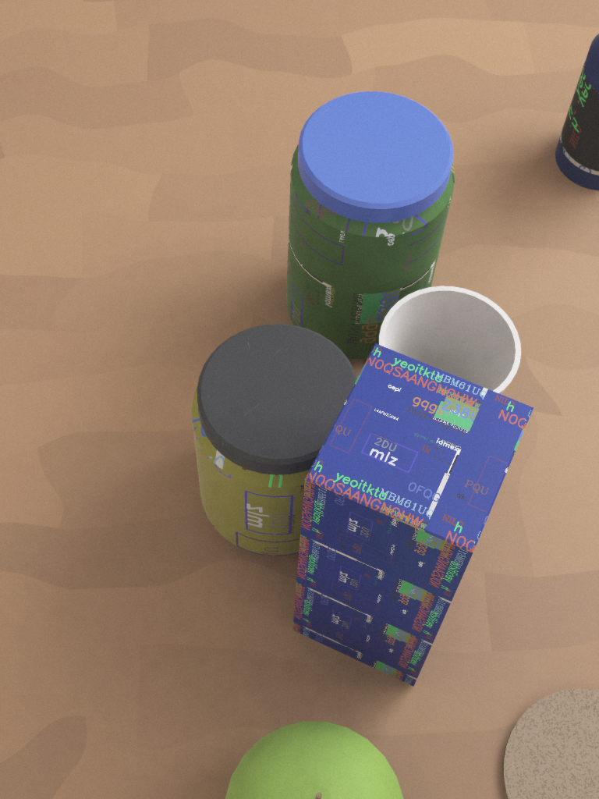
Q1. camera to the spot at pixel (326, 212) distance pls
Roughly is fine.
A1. 23 inches

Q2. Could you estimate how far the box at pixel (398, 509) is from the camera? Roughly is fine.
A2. 17 inches

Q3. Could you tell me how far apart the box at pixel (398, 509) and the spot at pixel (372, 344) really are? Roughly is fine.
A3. 10 inches

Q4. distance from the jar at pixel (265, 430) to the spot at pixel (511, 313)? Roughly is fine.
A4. 10 inches

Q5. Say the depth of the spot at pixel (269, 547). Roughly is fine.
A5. 24 inches

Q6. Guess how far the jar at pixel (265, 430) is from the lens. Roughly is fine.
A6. 21 inches

